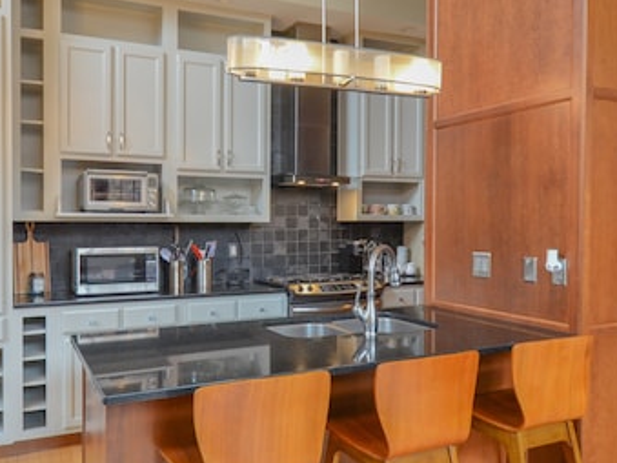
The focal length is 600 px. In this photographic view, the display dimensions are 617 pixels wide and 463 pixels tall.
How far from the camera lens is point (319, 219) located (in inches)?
200

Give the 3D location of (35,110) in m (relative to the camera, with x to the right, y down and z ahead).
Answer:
(-1.86, -0.82, 4.03)

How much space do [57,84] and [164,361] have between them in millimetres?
2537

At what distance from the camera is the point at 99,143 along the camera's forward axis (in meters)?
3.92

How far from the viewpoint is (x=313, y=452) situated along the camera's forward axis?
174 centimetres

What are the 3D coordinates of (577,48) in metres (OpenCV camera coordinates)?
(1.08, -0.74, 2.52)

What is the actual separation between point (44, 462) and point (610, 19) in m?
3.64

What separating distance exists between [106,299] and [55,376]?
1.79ft

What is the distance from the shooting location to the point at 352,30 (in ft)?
15.9

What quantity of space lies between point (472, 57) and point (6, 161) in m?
2.62

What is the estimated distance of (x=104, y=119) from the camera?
394cm

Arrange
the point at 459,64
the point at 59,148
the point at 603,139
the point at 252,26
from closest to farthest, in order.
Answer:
the point at 603,139 < the point at 459,64 < the point at 59,148 < the point at 252,26

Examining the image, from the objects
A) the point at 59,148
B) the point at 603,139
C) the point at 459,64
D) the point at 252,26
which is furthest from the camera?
the point at 252,26

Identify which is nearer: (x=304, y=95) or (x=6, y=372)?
(x=6, y=372)

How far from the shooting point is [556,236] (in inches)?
102

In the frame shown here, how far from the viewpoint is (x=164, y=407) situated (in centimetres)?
196

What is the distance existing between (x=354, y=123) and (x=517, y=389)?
3187 millimetres

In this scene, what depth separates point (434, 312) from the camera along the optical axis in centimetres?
308

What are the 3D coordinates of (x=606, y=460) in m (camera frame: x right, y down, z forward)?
(1.25, 0.97, 2.56)

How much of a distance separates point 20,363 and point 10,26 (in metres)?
1.97

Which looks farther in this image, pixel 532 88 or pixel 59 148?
pixel 59 148

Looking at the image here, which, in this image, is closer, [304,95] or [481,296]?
[481,296]

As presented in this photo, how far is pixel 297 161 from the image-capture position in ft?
15.0
